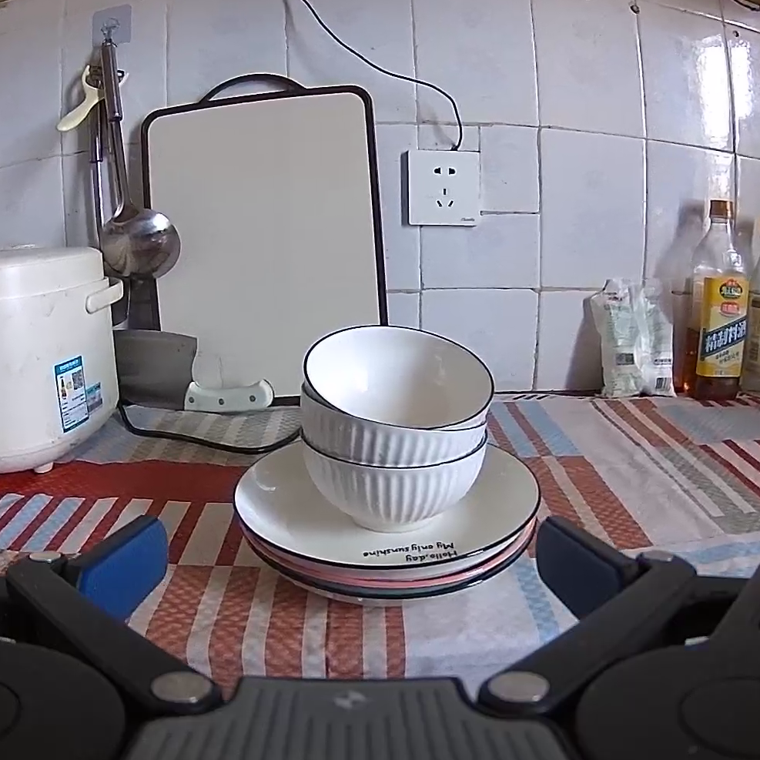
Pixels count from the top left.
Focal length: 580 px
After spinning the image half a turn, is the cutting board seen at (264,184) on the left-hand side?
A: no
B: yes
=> A
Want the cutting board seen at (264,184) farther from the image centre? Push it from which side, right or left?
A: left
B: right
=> B
